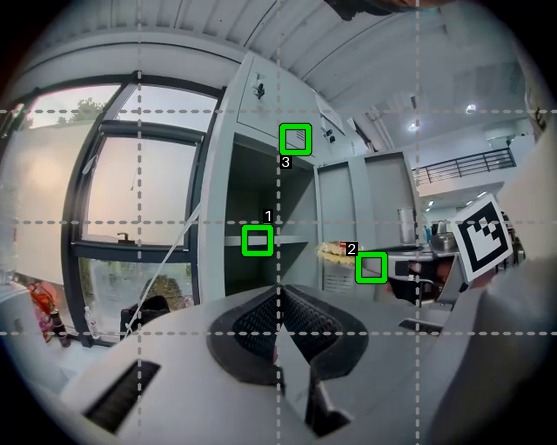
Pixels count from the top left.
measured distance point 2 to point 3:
0.354 meters
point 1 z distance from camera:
0.295 meters
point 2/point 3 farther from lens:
point 3
